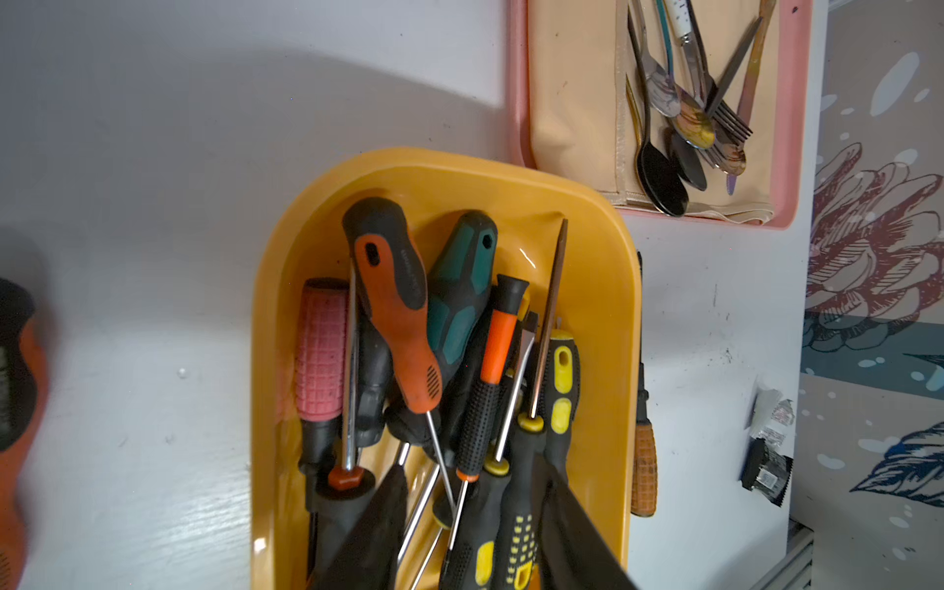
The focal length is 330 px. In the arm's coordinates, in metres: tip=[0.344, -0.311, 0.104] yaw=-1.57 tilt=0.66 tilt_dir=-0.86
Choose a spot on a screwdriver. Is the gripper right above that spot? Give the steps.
Screwdriver: at (483, 396)
Going straight down, the gripper lands at: (407, 409)
Error right in the picture ≈ 0.037 m
Error up in the picture ≈ 0.000 m
Picture right, in the arm's axes = (cos(yaw), sin(yaw)) = (cos(-1.57), sin(-1.57)) = (0.001, -1.000)
Picture up, in the arm's axes = (-sin(yaw), cos(yaw)) = (1.000, 0.001)
Move = error right * picture right + error up * picture up = 0.037 * (0.001, -1.000) + 0.000 * (1.000, 0.001) = (0.000, -0.037) m
Target = tip + move = (0.344, -0.311) + (0.000, -0.037) = (0.344, -0.348) m
Length of the move = sqrt(0.000^2 + (-0.037)^2) = 0.037 m
Lined up (within 0.02 m)? 0.037 >= 0.02, so no
